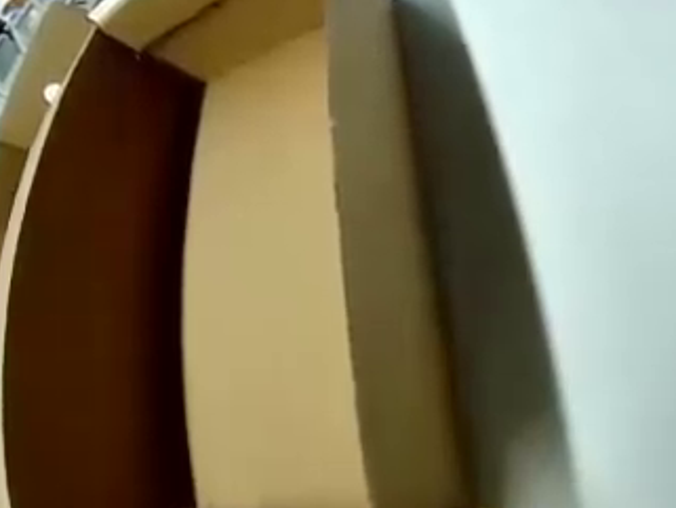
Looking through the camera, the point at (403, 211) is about 13 cm away.
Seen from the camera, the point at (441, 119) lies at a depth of 18 cm.
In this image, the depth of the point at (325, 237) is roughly 19 cm.
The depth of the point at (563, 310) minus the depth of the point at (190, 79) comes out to -14 cm.
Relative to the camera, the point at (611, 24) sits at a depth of 16 cm.
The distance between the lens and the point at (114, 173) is 22 cm.
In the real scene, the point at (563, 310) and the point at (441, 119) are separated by 10 cm, point to point.
